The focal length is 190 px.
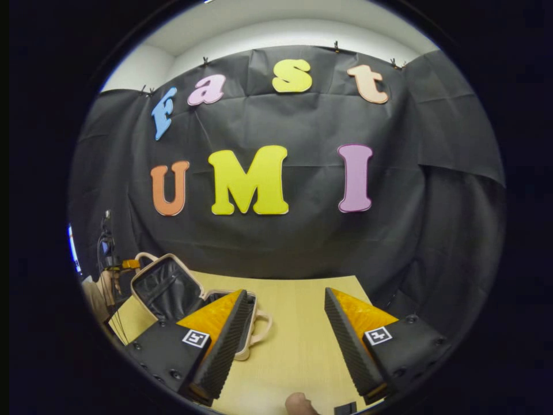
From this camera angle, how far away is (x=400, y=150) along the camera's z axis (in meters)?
0.718

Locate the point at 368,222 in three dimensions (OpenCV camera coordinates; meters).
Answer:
(0.417, 0.067, 0.787)

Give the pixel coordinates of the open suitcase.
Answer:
(188,297)

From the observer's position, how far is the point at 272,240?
2.693 feet

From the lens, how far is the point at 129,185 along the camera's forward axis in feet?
2.879

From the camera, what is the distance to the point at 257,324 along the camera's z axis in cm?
54.2

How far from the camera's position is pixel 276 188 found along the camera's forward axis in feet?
2.539

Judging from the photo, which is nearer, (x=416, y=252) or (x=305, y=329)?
(x=305, y=329)

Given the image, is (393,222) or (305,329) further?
(393,222)

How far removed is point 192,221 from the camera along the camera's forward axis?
85.2 cm

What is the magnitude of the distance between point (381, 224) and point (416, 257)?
0.366 metres

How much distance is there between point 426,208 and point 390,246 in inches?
12.05

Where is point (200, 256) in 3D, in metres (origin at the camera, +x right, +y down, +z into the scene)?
(-0.394, 0.277, 0.885)

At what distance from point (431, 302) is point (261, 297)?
0.938 meters

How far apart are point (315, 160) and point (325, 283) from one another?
25.17 inches

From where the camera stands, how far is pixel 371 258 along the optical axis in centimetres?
81.7

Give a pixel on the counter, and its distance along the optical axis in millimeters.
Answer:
(292,357), 390 millimeters

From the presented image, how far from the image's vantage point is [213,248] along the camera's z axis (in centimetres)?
86.3
